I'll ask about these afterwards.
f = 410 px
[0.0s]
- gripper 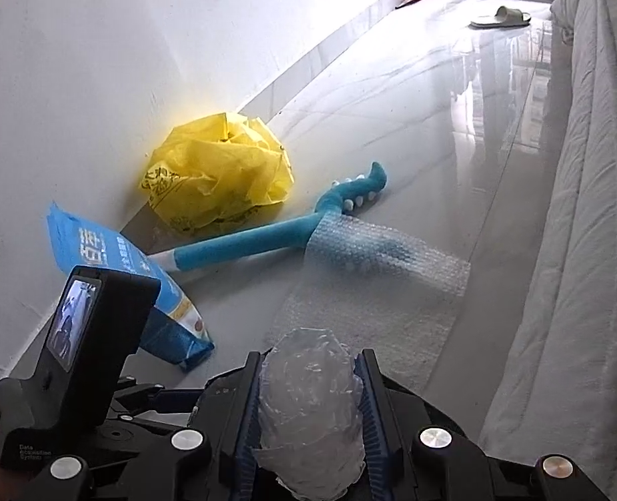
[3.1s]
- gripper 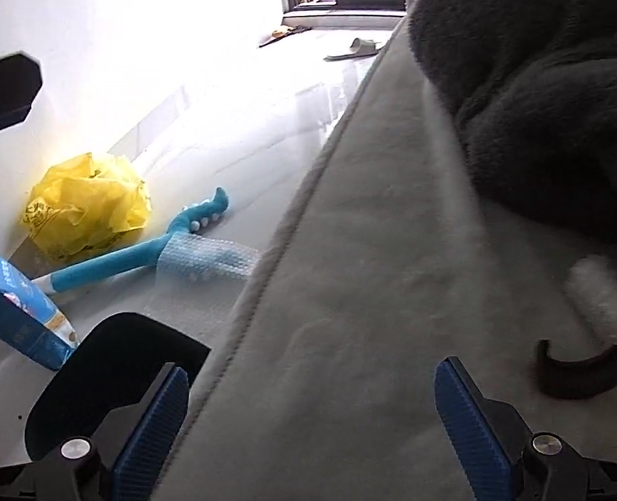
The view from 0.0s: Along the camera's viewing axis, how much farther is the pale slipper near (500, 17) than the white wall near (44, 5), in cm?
71.0
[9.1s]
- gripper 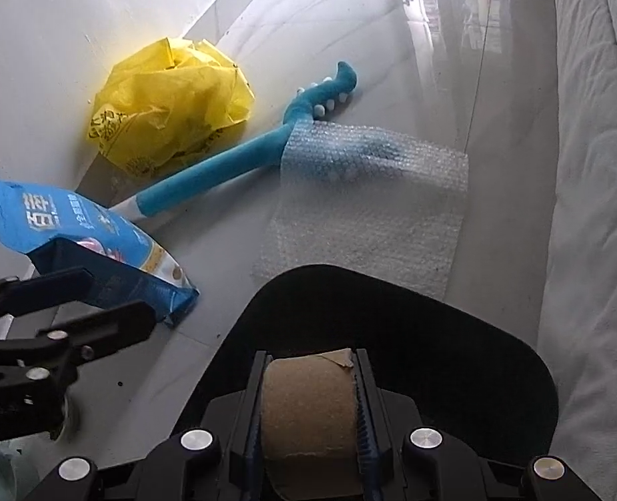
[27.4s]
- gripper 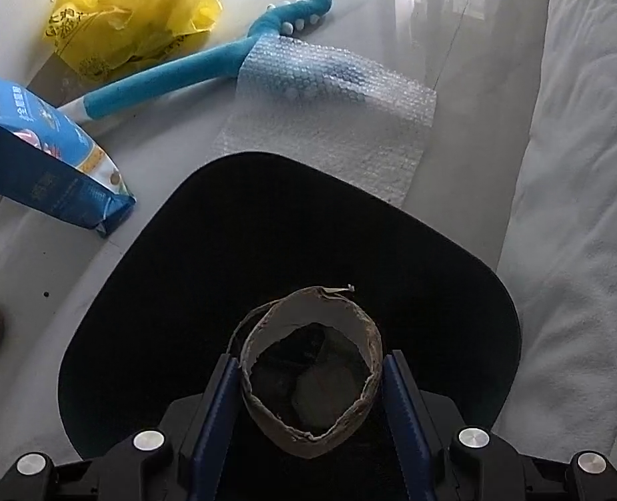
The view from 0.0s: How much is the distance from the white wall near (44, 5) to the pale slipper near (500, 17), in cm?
150.5
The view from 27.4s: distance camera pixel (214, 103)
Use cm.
62.8
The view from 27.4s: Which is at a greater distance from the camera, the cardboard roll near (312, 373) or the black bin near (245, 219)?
cardboard roll
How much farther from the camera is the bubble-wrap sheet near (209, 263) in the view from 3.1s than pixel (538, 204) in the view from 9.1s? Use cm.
29.3
